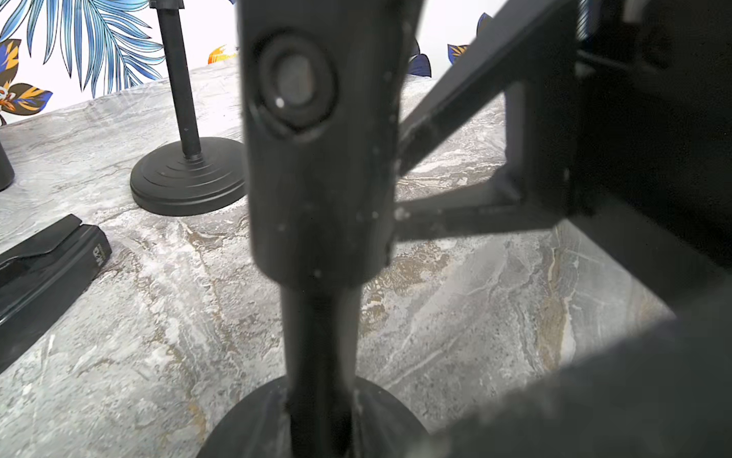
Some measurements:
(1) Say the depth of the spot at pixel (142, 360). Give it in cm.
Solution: 17.3 centimeters
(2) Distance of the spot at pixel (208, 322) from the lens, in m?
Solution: 0.194 meters
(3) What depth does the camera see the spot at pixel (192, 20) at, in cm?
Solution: 58.5 centimeters
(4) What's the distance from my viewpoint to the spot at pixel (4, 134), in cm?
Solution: 35.1 centimeters
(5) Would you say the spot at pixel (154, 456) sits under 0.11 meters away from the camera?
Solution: no
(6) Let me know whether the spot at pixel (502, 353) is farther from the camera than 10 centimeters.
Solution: yes
